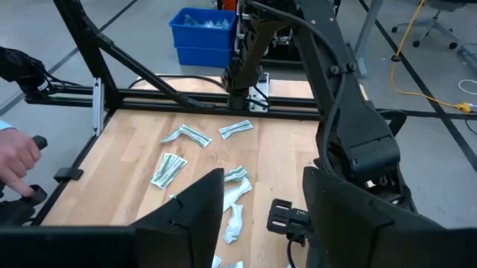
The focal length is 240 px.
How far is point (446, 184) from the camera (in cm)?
148.3
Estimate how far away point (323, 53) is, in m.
0.265
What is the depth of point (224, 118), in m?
0.678
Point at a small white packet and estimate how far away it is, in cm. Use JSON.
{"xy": [234, 227], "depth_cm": 46.1}
